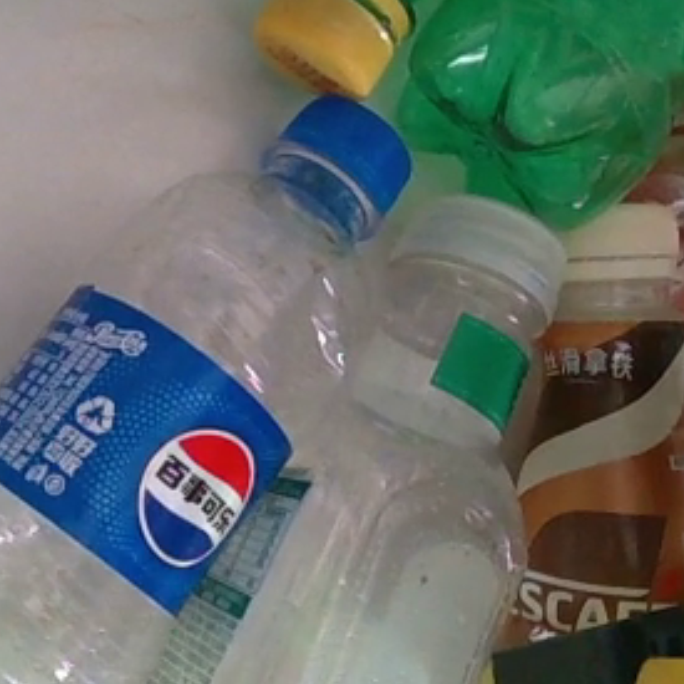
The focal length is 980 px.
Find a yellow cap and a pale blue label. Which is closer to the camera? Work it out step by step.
Yellow cap: at (329, 26), depth ≈ 20.3 cm
Pale blue label: at (115, 426), depth ≈ 17.5 cm
Depths: 17.5 < 20.3
Closer: pale blue label
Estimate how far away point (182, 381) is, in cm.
17.9
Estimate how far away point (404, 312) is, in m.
0.220
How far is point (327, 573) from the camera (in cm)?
19.4
